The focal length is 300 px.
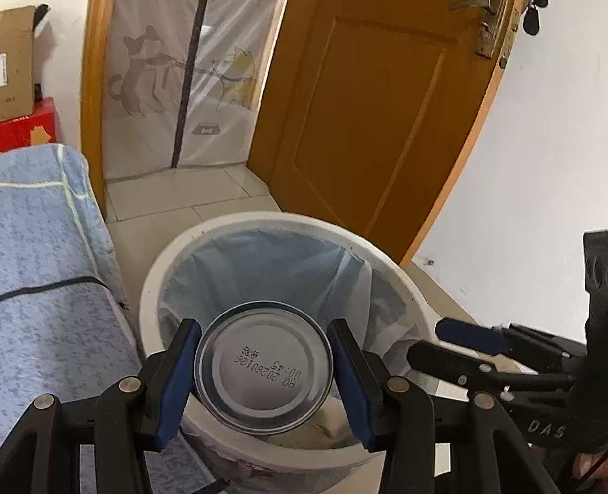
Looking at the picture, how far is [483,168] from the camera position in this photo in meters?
0.88

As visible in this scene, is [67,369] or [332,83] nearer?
[67,369]

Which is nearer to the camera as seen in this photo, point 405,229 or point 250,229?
point 250,229

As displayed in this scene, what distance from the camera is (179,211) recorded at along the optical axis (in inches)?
43.85

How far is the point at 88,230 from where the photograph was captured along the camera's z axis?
0.23 m

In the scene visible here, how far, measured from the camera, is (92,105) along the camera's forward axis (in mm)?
637

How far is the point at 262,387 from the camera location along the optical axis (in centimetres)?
9.6

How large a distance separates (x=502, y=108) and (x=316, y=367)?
3.414 feet

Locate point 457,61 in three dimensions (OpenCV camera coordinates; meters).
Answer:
(0.349, -0.395, 0.510)

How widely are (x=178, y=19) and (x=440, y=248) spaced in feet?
4.33

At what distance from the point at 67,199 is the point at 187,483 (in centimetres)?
28.7

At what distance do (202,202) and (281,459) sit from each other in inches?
46.59

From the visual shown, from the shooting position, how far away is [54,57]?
1.543ft

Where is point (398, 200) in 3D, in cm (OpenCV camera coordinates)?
(23.9, -11.6, 73.3)

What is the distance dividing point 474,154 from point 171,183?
1.22m

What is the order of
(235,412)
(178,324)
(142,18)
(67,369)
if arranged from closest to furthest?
(235,412), (67,369), (178,324), (142,18)

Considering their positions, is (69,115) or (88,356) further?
(69,115)

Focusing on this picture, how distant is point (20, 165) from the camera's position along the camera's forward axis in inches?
9.26

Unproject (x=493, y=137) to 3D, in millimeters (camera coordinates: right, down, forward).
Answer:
(635, -351, 817)

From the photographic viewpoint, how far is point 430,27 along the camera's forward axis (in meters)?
0.54

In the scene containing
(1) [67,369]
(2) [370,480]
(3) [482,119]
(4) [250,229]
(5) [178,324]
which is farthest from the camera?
(2) [370,480]

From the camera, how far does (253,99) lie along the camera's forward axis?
1.32 metres

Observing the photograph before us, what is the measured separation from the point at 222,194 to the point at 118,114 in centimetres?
57.0
